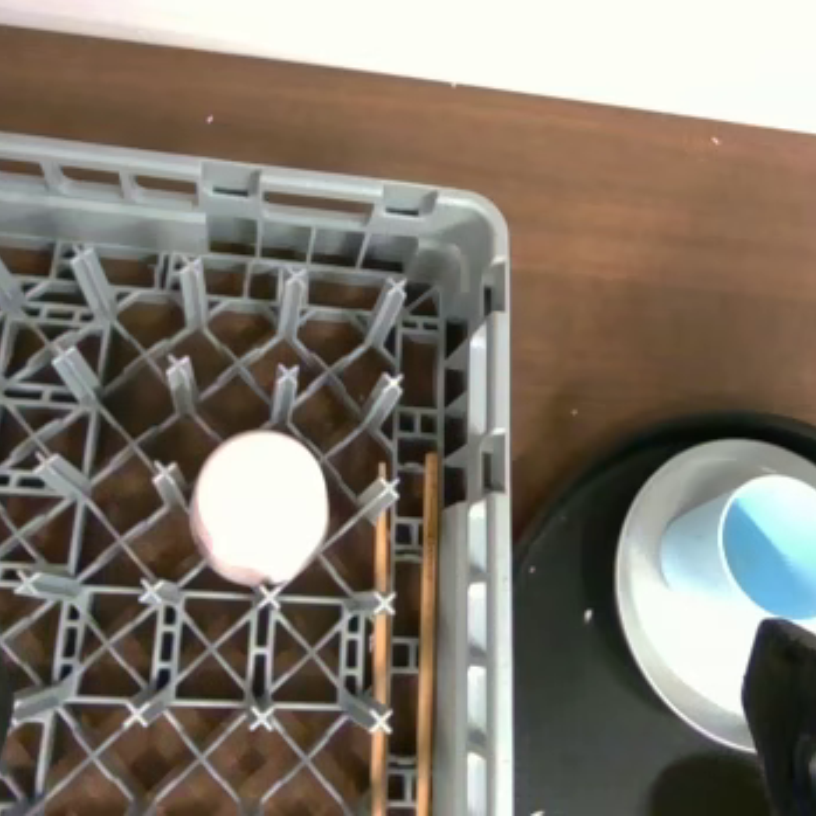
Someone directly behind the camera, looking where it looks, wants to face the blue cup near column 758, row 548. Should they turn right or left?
Right.

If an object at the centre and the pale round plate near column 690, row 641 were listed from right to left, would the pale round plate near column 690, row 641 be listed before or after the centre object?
Before.

